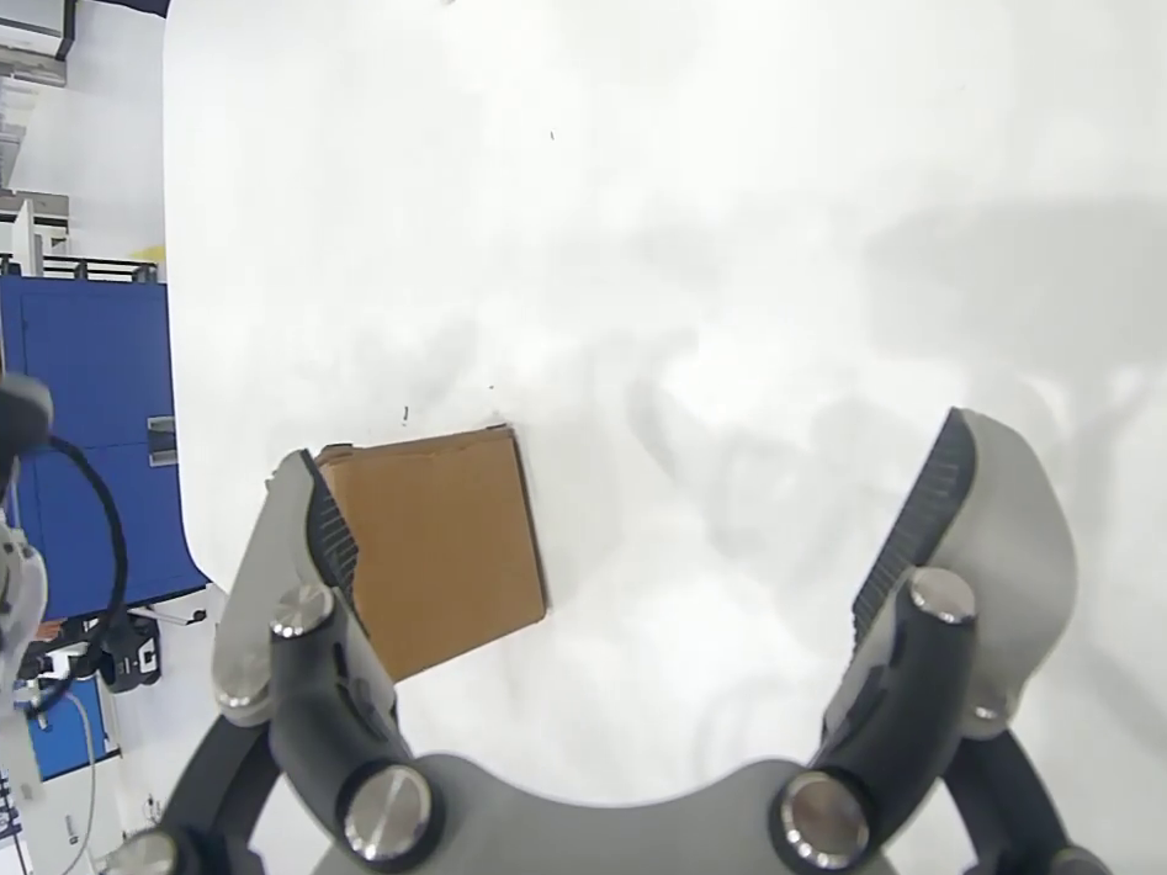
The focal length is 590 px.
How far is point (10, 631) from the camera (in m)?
0.177
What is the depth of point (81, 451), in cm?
101.6
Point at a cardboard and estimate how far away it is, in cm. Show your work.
Location: (435, 513)
Opposite edges: (414, 441), (468, 651)
Size in pixels = sqrt((468 - 414)^2 + (651 - 441)^2) = 217 px
Actual size: about 8.6 cm
Depth = focal length * actual size / size in pixels = 590 * 8.6 / 217 = 23.4 cm
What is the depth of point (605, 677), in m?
0.237
